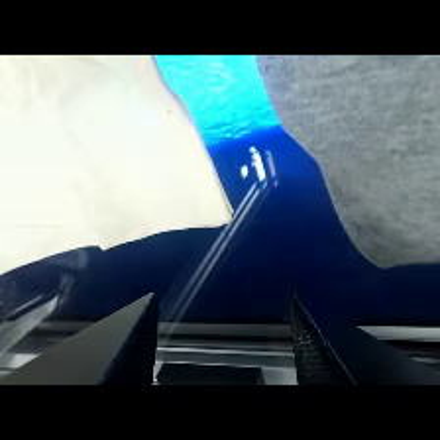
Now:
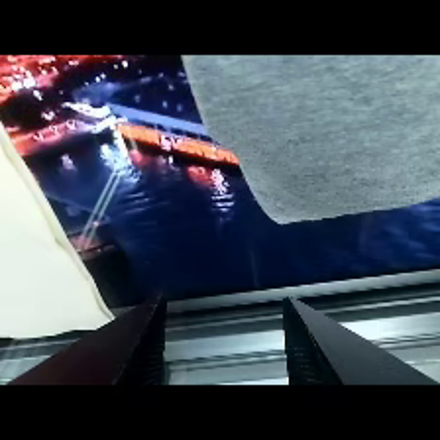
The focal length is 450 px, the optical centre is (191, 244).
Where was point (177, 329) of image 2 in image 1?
[273, 358]
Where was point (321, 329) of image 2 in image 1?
on the gripper
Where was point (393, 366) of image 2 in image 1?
on the gripper
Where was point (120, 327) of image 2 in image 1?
on the gripper
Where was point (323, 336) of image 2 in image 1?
on the gripper
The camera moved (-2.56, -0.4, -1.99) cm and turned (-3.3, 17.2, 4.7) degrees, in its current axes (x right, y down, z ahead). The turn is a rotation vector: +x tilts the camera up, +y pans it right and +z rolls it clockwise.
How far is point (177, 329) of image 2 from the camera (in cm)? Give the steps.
In image 1: (273, 358)
Lens distortion: small
Without the rotation = (273, 358) rotated by (3.3, -17.2, -4.7) degrees = (145, 328)
Parallax in x = 145 - 177 = -32 px
Pixels from centre = 145 - 191 = -46 px
Depth = (focal length * move right - pixels from centre * move ahead) / parallax = (450 * (-2.56) - (-46) * (-1.99)) / (-32) = (-1152 - 91.54) / (-32) = -1243.54 / (-32) = 38.9 cm
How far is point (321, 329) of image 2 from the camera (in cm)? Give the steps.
In image 1: it moves with the camera, so can't triangulate
Depth: about 14.0 cm
